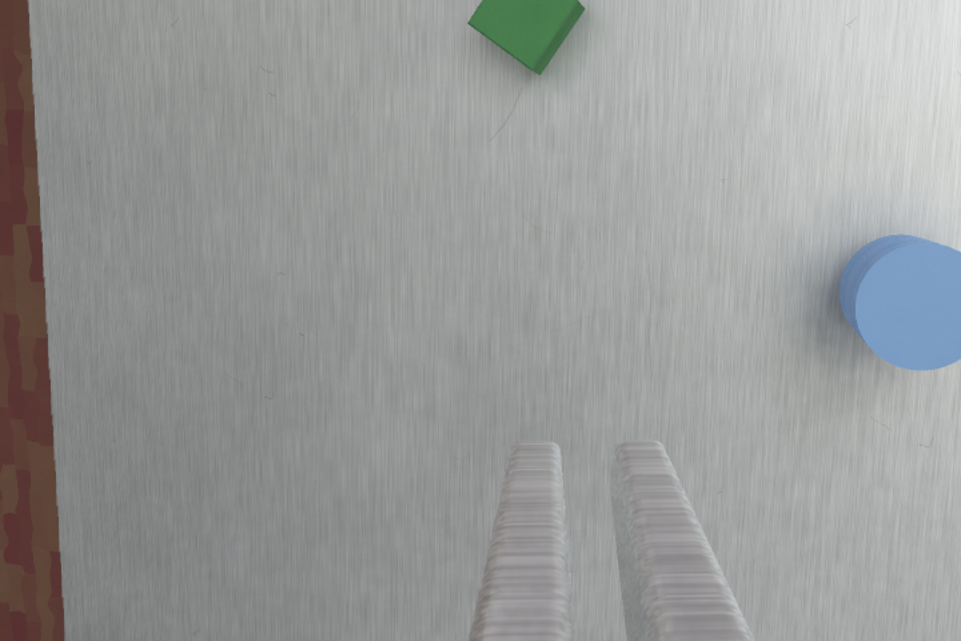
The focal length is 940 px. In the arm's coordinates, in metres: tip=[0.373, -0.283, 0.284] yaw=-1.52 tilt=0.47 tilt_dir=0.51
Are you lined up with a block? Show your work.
Block: pixel (527, 27)
Spot straight below the gripper: (675, 276)
Gap right in the picture ~ -0.055 m
Gap up in the picture ~ 0.092 m
Picture right, in the arm's axes = (cos(yaw), sin(yaw)) = (cos(-1.52), sin(-1.52)) = (0.051, -0.999)
Picture up, in the arm's axes = (-sin(yaw), cos(yaw)) = (0.999, 0.051)
Move = gap right * picture right + gap up * picture up = -0.055 * (0.051, -0.999) + 0.092 * (0.999, 0.051) = (0.089, 0.060) m
Target = tip + move = (0.373, -0.283) + (0.089, 0.060) = (0.462, -0.223) m
Length of the move = sqrt(0.089**2 + 0.060**2) = 0.107 m
Lined up (within 0.02 m)? 0.107 >= 0.02, so no
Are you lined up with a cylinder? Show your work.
Cylinder: pixel (916, 301)
Spot straight below the gripper: (675, 276)
Gap right in the picture ~ 0.081 m
Gap up in the picture ~ -0.002 m
Picture right, in the arm's axes = (cos(yaw), sin(yaw)) = (cos(-1.52), sin(-1.52)) = (0.051, -0.999)
Picture up, in the arm's axes = (-sin(yaw), cos(yaw)) = (0.999, 0.051)
Move = gap right * picture right + gap up * picture up = 0.081 * (0.051, -0.999) + (-0.002) * (0.999, 0.051) = (0.002, -0.081) m
Target = tip + move = (0.373, -0.283) + (0.002, -0.081) = (0.375, -0.364) m
Length of the move = sqrt(0.002**2 + (-0.081)**2) = 0.081 m
Lined up (within 0.02 m)? 0.081 >= 0.02, so no
